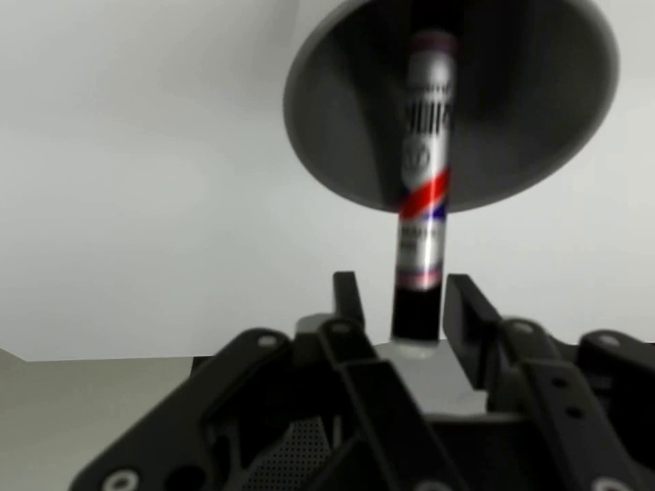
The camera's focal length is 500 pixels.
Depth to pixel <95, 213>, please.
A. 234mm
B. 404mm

B.

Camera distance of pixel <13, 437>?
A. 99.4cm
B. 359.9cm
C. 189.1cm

A.

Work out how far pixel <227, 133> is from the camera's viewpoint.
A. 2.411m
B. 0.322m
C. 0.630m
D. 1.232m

B.

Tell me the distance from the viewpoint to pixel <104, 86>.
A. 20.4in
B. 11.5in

B.

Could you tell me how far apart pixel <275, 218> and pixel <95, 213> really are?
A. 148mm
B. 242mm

A.

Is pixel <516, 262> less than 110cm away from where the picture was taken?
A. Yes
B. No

A.

